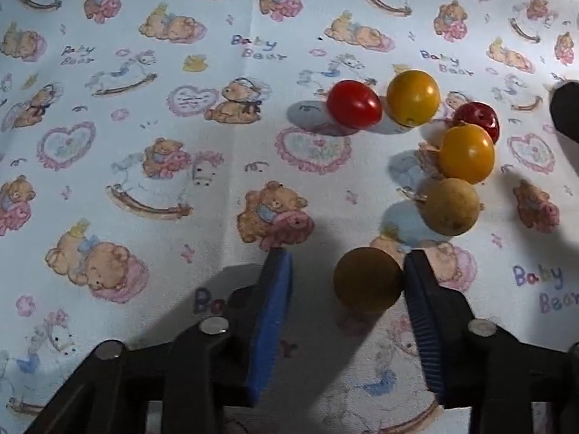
<question>What's the distance to the bear-print cloth from the camera position? In mm, please.</question>
<answer>142 mm</answer>
<question>So how far away from us is the red tomato at (353, 105) in this picture? In mm, please.</question>
<answer>171 mm</answer>
<question>Not the length, the width: how wide is the red tomato at (353, 105)? In mm, please.</question>
<answer>26 mm</answer>
<question>Which lies at the greater depth: the yellow tomato at (412, 97) or the brown ball at (366, 277)?</question>
<answer>The yellow tomato</answer>
